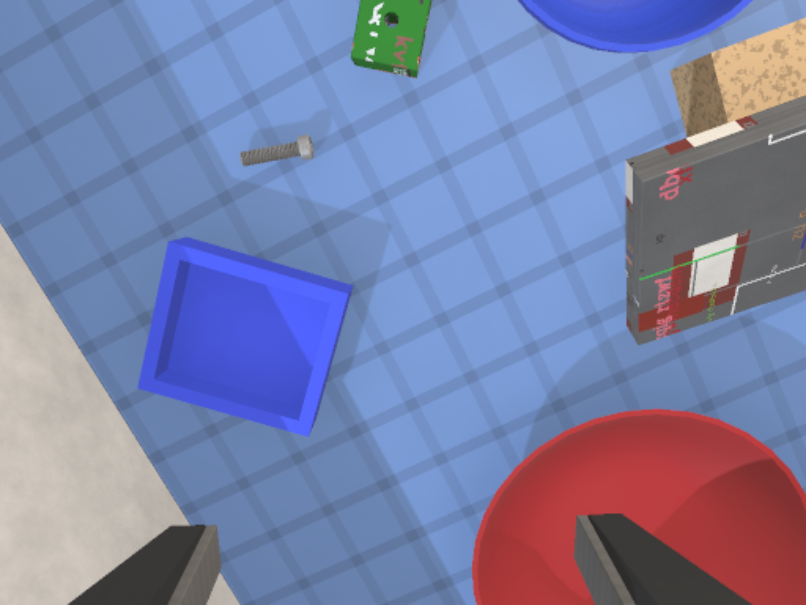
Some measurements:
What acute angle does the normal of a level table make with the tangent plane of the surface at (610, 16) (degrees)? Around 51°.
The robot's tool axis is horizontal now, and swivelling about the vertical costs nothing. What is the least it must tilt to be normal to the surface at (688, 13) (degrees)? Around 32°.
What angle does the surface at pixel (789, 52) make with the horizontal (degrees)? Around 0°.
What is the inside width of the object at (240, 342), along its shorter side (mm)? Around 67 millimetres.
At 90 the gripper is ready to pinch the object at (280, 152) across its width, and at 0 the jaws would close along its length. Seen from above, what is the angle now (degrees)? Around 9°.
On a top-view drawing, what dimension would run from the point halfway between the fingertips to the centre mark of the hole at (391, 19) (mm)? Around 141 millimetres.
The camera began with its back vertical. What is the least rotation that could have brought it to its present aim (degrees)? Around 78°.
